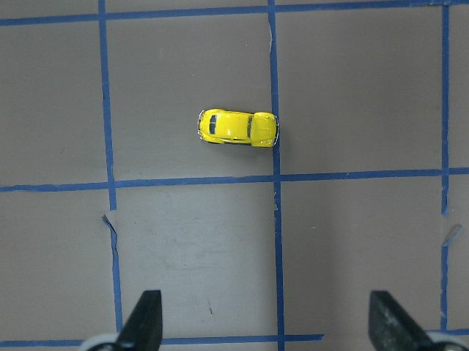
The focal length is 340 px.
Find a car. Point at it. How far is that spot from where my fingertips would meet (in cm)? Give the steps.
Where the fingertips would meet: at (262, 298), depth ≈ 16.0 cm
Car: at (220, 126), depth ≈ 45.2 cm
Forward = object depth − fingertip depth = 45.2 − 16.0 = 29.2 cm
Right of the fingertips ≈ -3.4 cm
Down from the fingertips ≈ -12.4 cm
Distance = √(forward² + right² + down²) = √(29.2² + (-3.4)² + (-12.4)²) = 31.9 cm
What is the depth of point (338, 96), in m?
0.481
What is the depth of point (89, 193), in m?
0.494
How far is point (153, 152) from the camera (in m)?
0.489
